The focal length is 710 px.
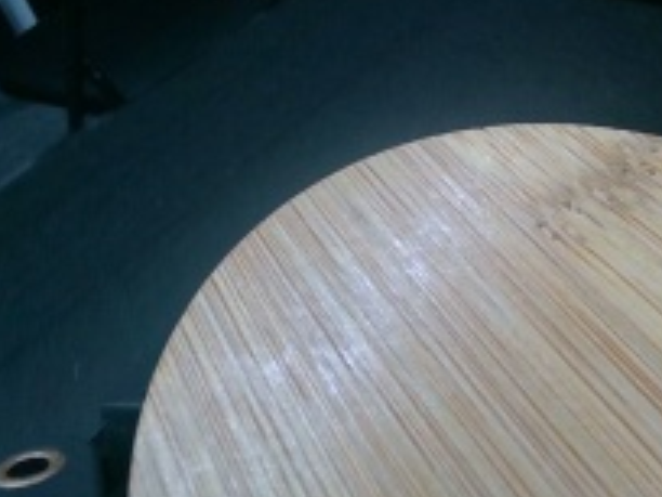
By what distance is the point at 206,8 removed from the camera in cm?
135.2

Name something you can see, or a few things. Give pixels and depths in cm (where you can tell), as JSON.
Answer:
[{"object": "dark tabletop", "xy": [102, 229]}, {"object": "round bamboo disc", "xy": [588, 410], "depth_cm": 6.4}]

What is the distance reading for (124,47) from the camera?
129.6 cm

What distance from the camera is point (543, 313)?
0.072m

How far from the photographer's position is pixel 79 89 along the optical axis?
46.83 inches

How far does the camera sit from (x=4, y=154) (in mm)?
2032

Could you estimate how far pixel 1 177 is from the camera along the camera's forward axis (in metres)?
1.962
